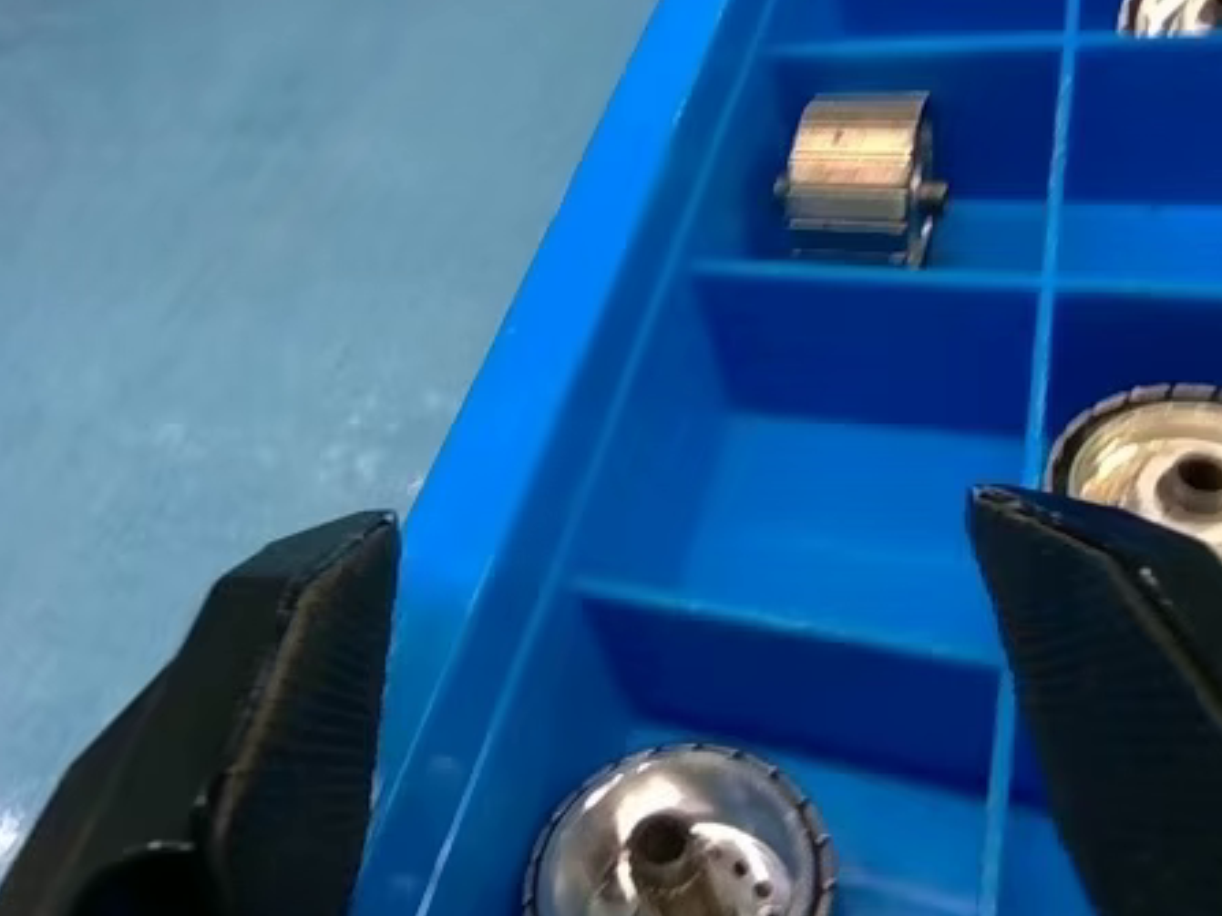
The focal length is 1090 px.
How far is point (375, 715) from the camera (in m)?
0.093
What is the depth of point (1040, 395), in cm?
16.0
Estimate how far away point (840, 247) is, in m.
0.202
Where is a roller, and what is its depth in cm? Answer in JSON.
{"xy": [679, 903], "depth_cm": 12.3}
